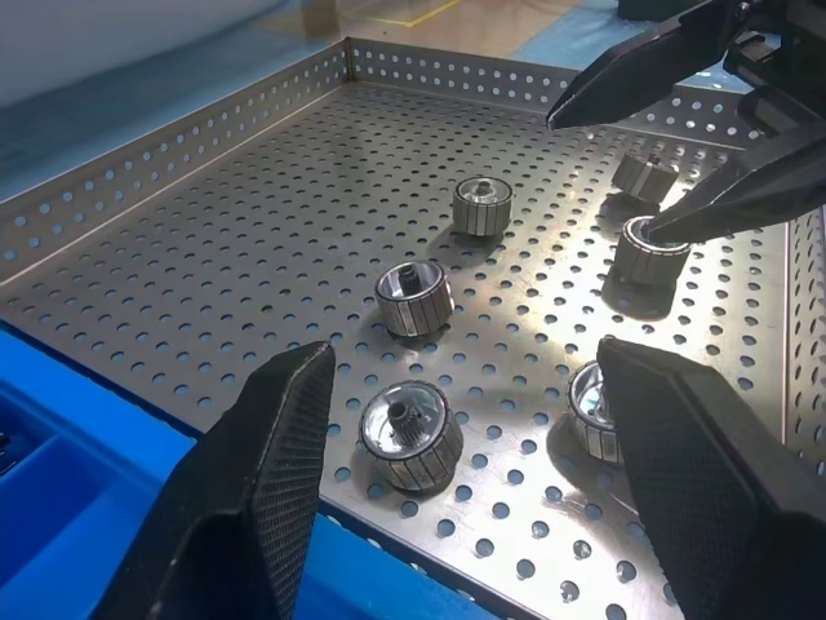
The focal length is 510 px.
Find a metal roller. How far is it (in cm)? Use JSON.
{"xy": [414, 297], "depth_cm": 23.1}
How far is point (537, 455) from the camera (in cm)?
20.1
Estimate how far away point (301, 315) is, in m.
0.265
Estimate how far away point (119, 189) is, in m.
0.345
